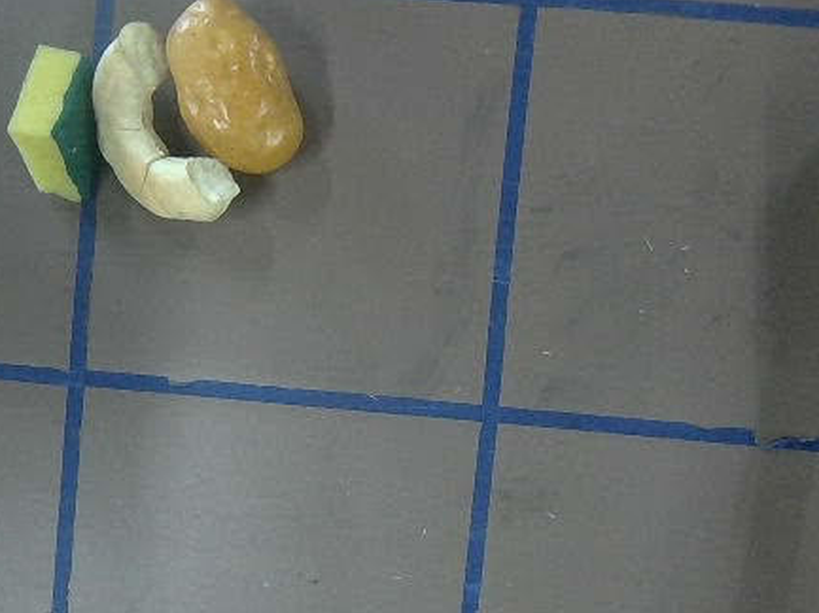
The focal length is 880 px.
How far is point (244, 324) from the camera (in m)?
0.51
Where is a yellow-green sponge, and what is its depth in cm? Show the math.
Location: (52, 127)
Opposite edges: (52, 48), (52, 193)
Size in pixels = 193 - 48 = 145 px
True size: about 7.8 cm
Distance = focal length * true size / size in pixels = 880 * 7.8 / 145 = 47.3 cm
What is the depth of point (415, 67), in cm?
50.0
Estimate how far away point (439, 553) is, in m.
0.52
